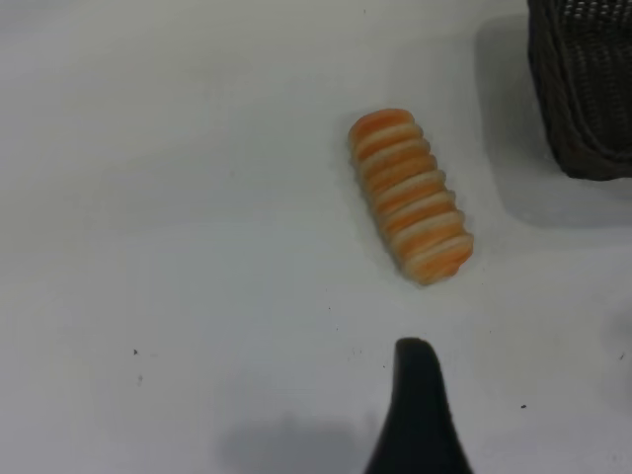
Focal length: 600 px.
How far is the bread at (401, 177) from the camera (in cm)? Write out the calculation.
Actual size ≈ 14.6 cm
Edges: (372, 113), (447, 278)
Apparent size = √((447 - 372)² + (278 - 113)²) = 181 px
Depth = focal length · actual size / apparent size = 600 · 14.6 / 181 = 48.4 cm
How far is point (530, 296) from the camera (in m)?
0.48
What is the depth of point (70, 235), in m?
0.49
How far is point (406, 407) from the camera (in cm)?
9.9
